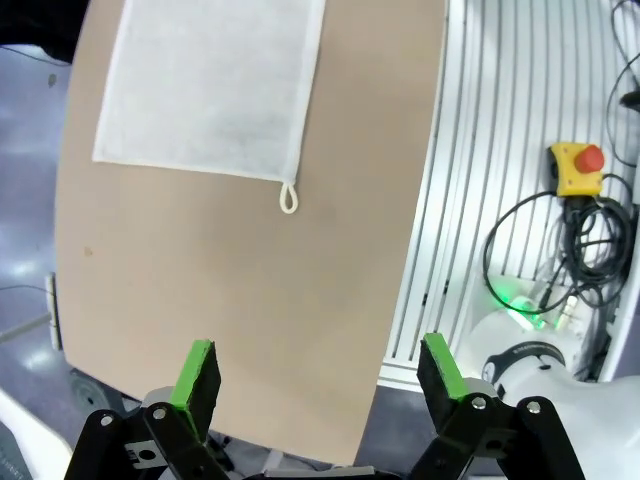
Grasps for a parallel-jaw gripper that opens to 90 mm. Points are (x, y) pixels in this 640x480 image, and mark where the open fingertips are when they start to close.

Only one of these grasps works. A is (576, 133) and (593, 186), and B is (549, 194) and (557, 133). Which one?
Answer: A

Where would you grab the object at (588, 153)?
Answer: [[581, 199], [586, 139]]

